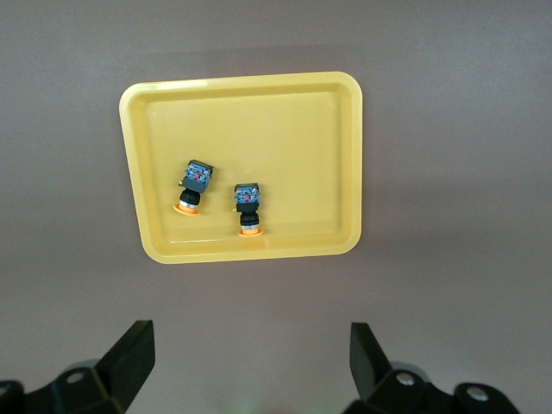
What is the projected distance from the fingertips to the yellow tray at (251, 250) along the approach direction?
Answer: About 34.7 cm.
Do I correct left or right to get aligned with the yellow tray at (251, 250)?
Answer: Left.
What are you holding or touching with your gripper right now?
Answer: Nothing
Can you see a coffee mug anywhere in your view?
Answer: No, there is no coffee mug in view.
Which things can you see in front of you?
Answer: Yellow tray, two small blue, black and orange objects, black gripper fingers, grey surface
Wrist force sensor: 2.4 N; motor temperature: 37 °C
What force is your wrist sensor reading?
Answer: 2.4 N
